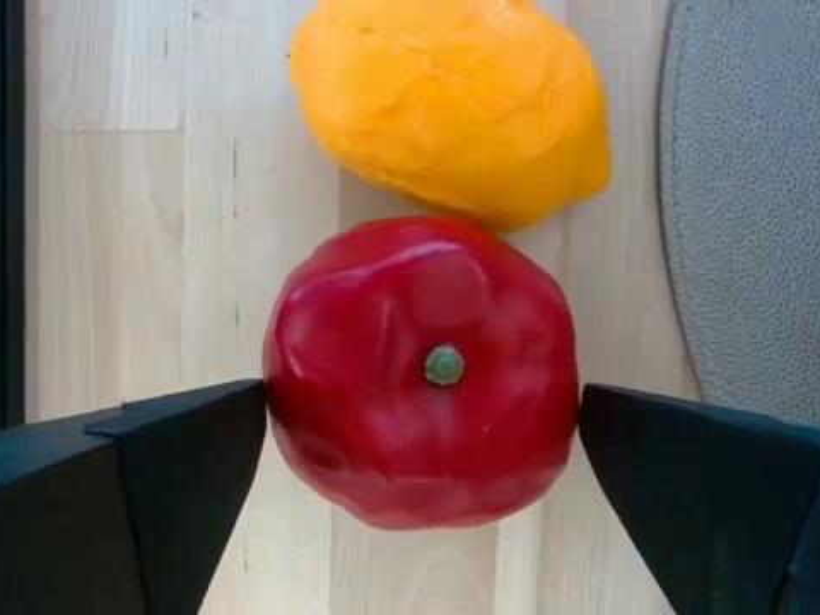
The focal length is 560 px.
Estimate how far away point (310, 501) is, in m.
0.162
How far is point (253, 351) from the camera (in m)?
0.164
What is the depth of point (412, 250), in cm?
10.1
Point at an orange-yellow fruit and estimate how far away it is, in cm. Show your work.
Position in the image: (450, 87)
Edge pixels: (304, 115), (603, 115)
Size in pixels = 603 − 304 = 299 px
Physical size ≈ 6.5 cm
Distance = focal length × physical size ÷ size in pixels = 560 × 6.5 ÷ 299 = 12.2 cm
